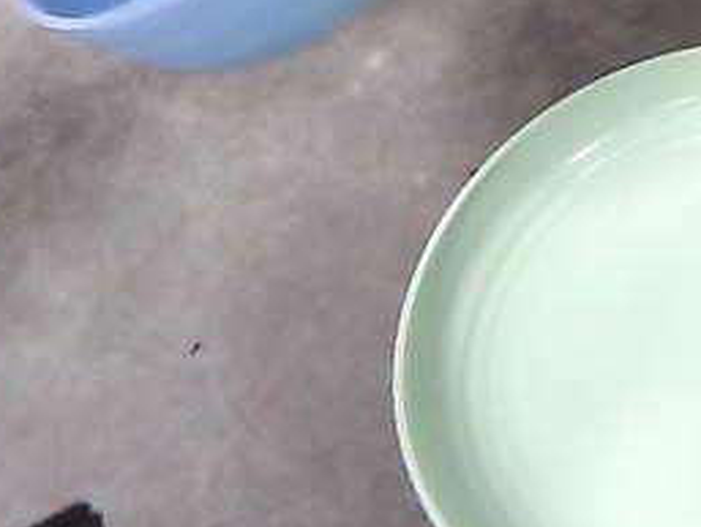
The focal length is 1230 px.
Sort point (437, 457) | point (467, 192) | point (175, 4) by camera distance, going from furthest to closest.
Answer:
point (467, 192), point (437, 457), point (175, 4)

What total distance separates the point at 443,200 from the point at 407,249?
0.88 inches

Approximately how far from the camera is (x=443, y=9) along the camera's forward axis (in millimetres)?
498

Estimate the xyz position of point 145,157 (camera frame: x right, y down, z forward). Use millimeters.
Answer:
(-84, -45, 537)

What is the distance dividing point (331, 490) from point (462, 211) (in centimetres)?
10.1

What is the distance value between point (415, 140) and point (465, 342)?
3.98 inches

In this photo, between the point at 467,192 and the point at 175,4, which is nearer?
the point at 175,4

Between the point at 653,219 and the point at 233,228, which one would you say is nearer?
the point at 653,219

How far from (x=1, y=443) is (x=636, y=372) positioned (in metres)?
0.250

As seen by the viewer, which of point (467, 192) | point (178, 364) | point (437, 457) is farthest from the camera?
point (178, 364)

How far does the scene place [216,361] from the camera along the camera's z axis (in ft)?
1.519

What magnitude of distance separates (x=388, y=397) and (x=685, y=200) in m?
0.120

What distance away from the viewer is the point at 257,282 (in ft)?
1.552

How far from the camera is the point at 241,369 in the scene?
45.6 centimetres

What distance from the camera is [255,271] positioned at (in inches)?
18.74

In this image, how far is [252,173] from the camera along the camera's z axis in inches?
19.77

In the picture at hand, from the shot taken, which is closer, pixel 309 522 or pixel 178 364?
pixel 309 522

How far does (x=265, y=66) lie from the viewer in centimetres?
52.9

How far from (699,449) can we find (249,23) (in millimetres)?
177

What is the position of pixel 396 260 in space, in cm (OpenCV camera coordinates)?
(1.7, -0.1, 44.6)

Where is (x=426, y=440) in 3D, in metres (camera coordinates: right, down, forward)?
(0.023, 0.055, 0.380)

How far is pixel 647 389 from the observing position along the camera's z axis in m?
0.369

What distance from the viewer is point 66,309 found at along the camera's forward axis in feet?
1.682
